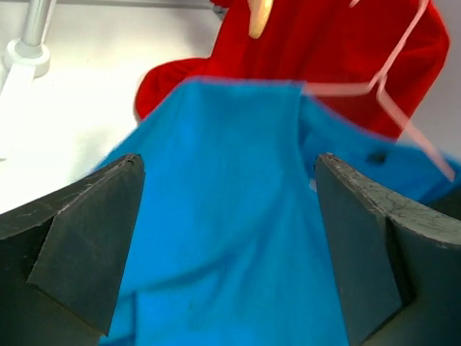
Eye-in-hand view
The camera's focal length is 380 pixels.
**What is the depth value of the t-shirt at pixel [221, 220]? A rough figure will do. Write numbers in words.**
Forty centimetres.

**Tell me whether the t-shirt at pixel [221, 220] is left or right of the end effector.**
Left.

